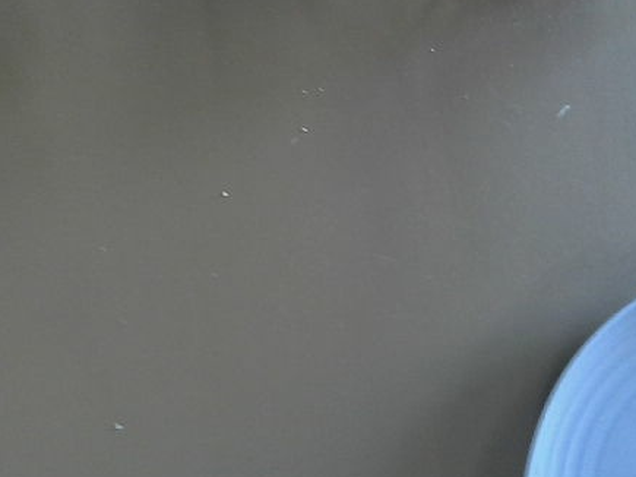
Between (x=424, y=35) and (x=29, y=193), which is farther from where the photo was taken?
(x=424, y=35)

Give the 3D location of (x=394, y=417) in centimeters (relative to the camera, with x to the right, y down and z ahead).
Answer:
(3.5, 8.4, 31.7)

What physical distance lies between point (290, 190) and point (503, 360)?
13.1 centimetres

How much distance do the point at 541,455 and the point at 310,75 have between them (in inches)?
8.20

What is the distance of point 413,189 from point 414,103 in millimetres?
44

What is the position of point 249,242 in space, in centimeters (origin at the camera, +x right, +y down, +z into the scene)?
(-3.2, 0.2, 32.0)

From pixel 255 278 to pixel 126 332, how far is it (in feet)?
0.204

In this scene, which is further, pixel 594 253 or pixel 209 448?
pixel 594 253

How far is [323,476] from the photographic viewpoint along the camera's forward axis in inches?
12.23

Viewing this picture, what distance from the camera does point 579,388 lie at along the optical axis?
1.028ft

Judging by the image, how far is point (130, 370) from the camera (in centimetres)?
30.9

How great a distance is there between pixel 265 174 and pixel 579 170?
15.8 cm

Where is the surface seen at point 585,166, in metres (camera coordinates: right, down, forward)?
(0.136, -0.037, 0.339)

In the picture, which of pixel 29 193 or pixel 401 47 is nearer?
pixel 29 193

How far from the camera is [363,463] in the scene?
0.313 m

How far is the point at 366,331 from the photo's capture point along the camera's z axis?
1.050 feet

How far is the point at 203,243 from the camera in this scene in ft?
1.045

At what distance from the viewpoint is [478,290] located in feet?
1.073

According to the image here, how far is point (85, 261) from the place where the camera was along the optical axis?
313mm

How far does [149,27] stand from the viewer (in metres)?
0.329

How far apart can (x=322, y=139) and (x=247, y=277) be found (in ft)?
0.247
